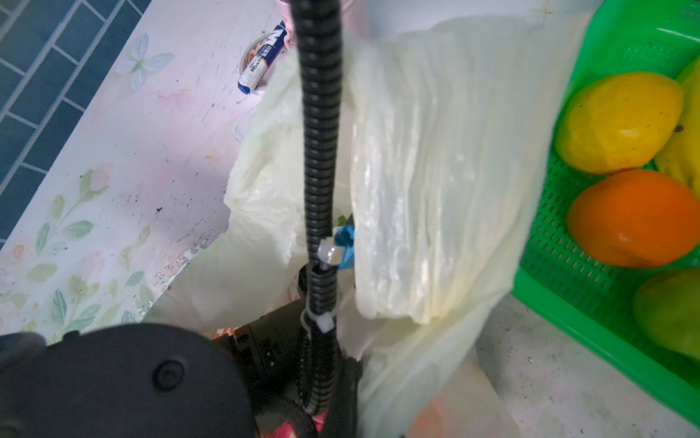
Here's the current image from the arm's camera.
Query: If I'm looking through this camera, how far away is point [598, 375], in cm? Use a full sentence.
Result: The distance between the lens and point [598, 375] is 21 cm.
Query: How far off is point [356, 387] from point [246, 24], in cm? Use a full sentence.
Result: In the real scene, point [246, 24] and point [356, 387] are separated by 51 cm, point to point.
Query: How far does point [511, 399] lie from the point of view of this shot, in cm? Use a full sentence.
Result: Relative to the camera, point [511, 399] sits at a depth of 22 cm.
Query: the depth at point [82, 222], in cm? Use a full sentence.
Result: The distance from the camera to point [82, 222] is 36 cm.
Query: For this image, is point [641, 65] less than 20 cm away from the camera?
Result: no
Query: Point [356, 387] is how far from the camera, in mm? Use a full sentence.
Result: The camera is separated from point [356, 387] by 75 mm.
